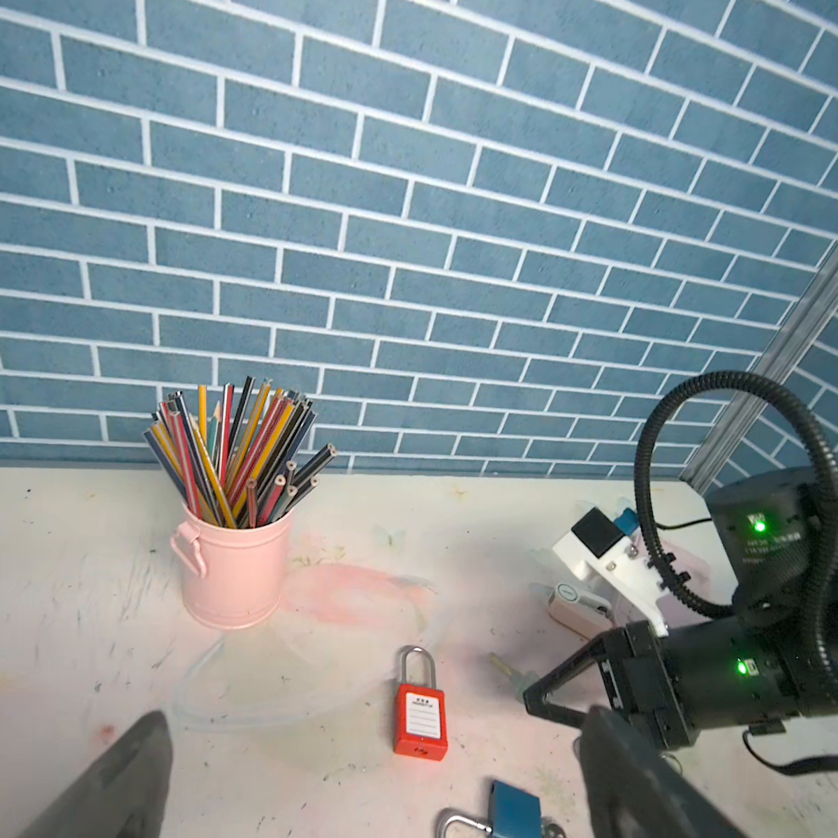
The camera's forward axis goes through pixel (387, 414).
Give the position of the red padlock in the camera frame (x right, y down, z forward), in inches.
(1.6, 7.4, 15.1)

